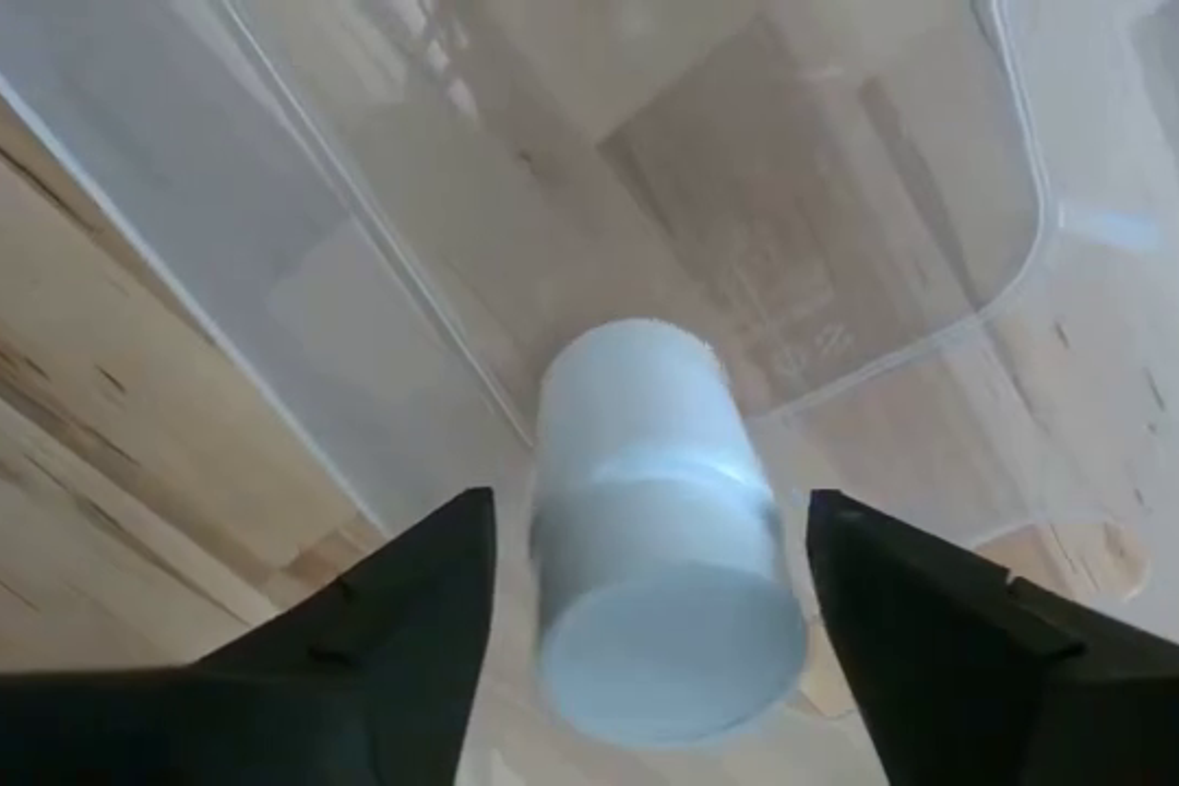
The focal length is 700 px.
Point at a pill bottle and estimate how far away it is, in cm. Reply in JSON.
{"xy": [662, 536], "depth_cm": 8.9}
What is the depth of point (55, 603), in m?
0.175
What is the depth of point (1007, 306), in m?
0.151
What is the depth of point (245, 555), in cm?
17.1
